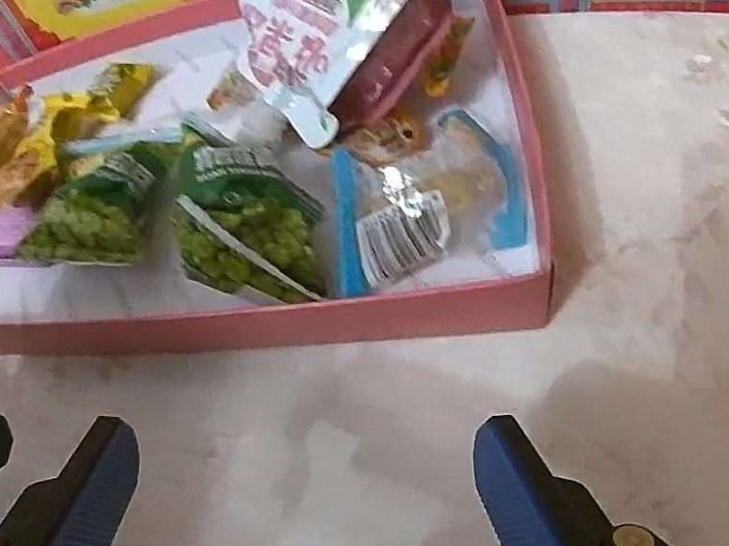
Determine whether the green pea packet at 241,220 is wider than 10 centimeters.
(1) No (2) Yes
1
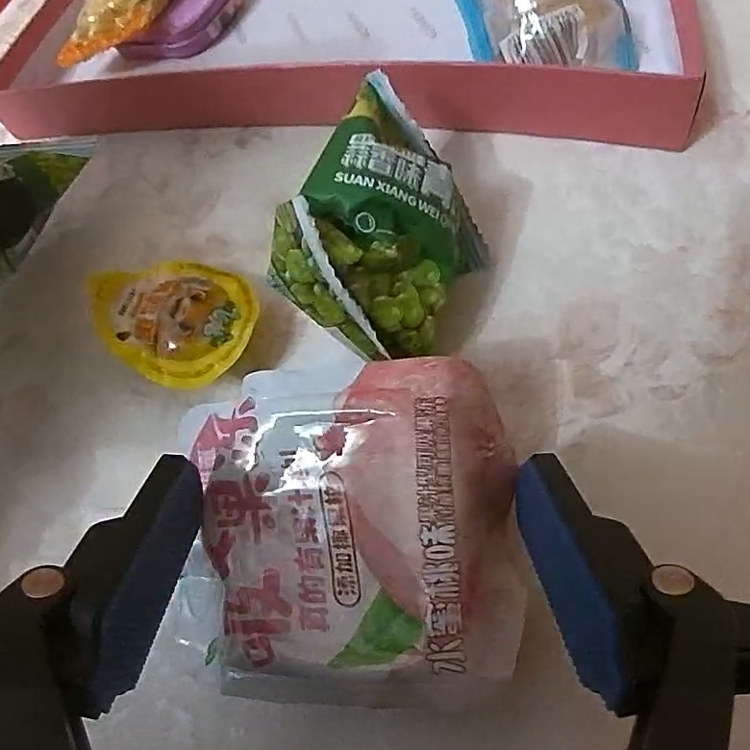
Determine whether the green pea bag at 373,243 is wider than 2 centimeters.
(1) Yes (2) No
1
